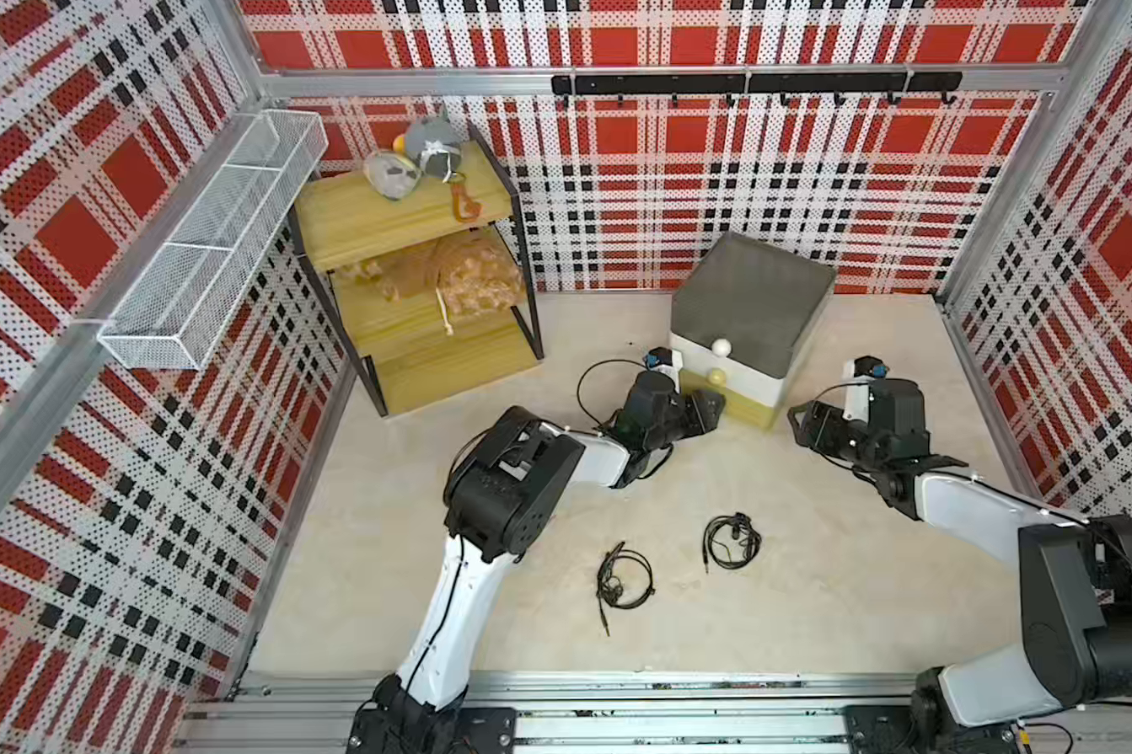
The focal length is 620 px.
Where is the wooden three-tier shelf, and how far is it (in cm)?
(425, 301), 96.8 cm
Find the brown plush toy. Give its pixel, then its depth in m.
(472, 274), 0.899 m
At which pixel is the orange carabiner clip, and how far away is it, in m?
(474, 211), 0.870 m
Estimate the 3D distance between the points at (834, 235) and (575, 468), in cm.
80.4
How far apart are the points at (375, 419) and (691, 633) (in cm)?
61.4
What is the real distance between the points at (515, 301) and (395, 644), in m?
0.495
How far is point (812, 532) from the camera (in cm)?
92.5
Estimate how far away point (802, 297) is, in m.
0.947
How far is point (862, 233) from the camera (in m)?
1.188
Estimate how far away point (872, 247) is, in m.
1.206
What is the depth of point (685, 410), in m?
0.942
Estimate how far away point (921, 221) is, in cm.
115.3
